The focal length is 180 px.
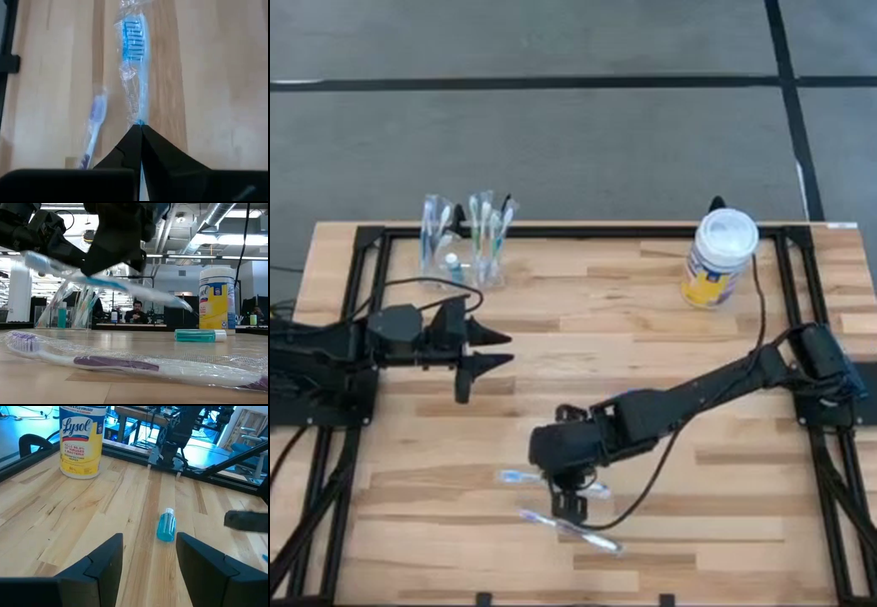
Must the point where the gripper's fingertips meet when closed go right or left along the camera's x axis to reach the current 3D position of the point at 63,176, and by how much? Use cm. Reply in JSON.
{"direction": "left", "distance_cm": 1.8}

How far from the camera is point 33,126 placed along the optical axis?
0.22 metres

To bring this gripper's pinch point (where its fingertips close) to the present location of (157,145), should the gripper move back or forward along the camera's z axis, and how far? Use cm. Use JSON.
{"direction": "back", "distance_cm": 3.2}

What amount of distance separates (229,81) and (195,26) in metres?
0.07

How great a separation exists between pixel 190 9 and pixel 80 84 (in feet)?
0.52

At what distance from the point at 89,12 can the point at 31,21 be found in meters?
0.09

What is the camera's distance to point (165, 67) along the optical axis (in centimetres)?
20.5

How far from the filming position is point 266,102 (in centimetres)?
17.8

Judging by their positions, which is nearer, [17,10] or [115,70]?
[115,70]

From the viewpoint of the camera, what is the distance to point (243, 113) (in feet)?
0.59

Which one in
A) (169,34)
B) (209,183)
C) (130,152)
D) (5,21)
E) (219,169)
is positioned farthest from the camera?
(5,21)

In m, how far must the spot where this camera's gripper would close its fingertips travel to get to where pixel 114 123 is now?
0.10

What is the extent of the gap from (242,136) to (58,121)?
0.648 ft

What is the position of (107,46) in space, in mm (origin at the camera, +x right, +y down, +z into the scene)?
(-33, -67, 224)

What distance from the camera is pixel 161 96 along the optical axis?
19.8 cm

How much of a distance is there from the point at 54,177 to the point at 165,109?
6.58 inches

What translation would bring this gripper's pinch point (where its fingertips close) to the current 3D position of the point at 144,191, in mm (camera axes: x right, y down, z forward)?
(6, 70, 69)

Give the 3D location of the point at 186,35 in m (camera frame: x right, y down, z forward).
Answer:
(0.059, -0.073, 0.208)

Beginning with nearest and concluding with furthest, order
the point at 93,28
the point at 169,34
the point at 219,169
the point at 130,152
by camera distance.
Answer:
the point at 130,152, the point at 219,169, the point at 169,34, the point at 93,28

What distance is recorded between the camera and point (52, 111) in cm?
21.8

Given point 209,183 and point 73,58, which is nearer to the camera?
point 209,183

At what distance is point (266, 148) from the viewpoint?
17.0cm

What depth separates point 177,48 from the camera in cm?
20.7

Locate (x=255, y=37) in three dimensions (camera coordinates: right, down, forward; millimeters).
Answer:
(126, -65, 194)

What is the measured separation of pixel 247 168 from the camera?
16.9 centimetres

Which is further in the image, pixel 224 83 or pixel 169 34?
pixel 169 34

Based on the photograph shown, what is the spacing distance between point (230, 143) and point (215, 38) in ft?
0.37
